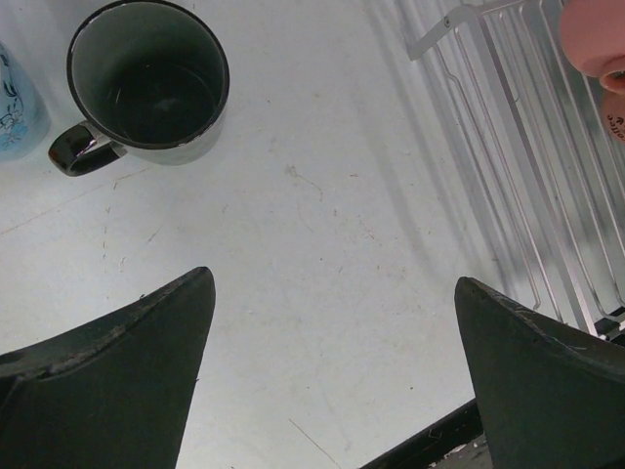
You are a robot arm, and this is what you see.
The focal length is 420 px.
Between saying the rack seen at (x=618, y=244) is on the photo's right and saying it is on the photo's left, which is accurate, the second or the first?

the first

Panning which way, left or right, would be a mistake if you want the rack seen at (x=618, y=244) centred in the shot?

left

